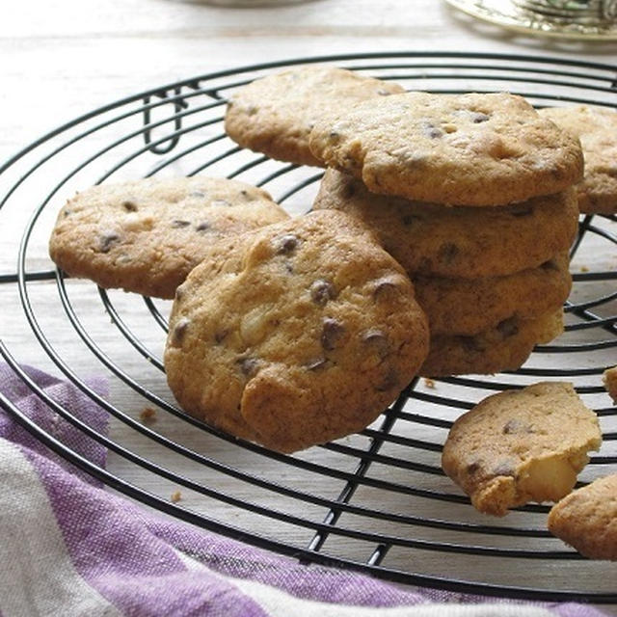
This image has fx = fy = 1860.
Along the viewing direction, how far away is the surface at (192, 382)?
[1] 49.9 cm
[2] 27.1 cm
[3] 14.7 cm
[4] 92.2 cm
Answer: [1] 49.9 cm
What's the distance from my viewpoint to the cookie seen at (450, 148)?
[1] 50.4 cm
[2] 29.0 cm
Answer: [1] 50.4 cm
Compute the depth of the stack of cookies in camera coordinates.
[1] 86.8 cm
[2] 51.2 cm
[3] 30.2 cm
Answer: [2] 51.2 cm
